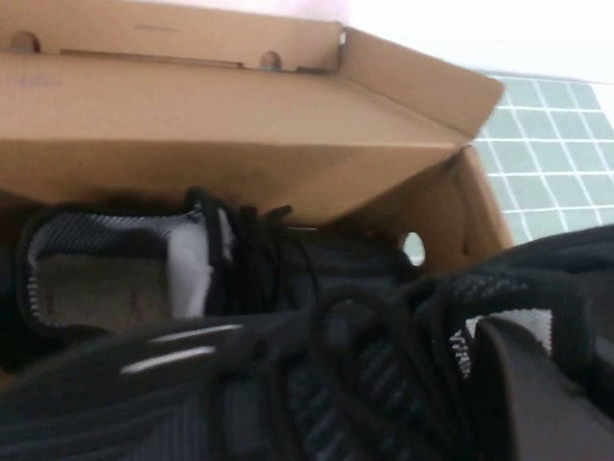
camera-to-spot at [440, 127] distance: 39 cm
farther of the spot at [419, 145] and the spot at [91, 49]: the spot at [91, 49]
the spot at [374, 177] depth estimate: 37 cm
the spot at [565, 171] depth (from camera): 60 cm
